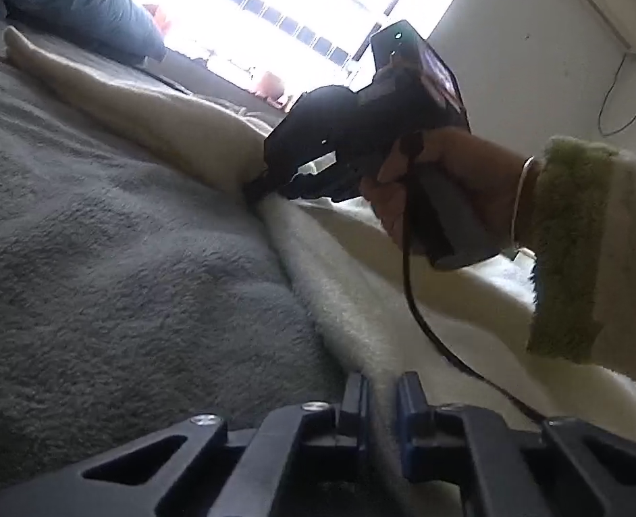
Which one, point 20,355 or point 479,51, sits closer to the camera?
point 20,355

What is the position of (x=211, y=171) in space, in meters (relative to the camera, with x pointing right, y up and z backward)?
(-0.086, 0.069, -0.394)

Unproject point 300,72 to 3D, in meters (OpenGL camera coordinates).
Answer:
(-0.129, 1.131, -2.940)

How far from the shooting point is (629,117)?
2424mm

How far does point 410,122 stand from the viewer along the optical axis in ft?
0.984

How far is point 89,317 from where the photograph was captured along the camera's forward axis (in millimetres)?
128

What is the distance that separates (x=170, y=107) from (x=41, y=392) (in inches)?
13.40

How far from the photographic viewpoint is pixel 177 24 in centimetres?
264.6

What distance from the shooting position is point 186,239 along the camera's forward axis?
0.742 feet

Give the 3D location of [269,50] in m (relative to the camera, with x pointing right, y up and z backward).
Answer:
(-0.315, 1.247, -2.854)

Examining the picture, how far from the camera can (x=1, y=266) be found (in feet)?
0.388

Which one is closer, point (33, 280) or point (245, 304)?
point (33, 280)

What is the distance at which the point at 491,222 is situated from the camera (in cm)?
27.7

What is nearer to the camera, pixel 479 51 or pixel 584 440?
pixel 584 440

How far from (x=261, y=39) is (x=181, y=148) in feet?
8.946

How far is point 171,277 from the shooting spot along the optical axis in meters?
0.179

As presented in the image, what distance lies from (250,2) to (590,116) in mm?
2160

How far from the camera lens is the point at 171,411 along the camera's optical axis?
11.5 centimetres

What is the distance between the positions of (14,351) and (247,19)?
304.9 cm

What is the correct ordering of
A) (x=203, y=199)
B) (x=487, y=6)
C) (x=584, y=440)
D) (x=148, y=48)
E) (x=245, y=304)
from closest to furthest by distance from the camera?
(x=584, y=440)
(x=245, y=304)
(x=203, y=199)
(x=148, y=48)
(x=487, y=6)

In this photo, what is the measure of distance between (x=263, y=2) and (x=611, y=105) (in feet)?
7.205

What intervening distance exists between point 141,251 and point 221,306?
0.126 ft

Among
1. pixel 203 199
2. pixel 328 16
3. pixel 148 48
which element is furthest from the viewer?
pixel 328 16
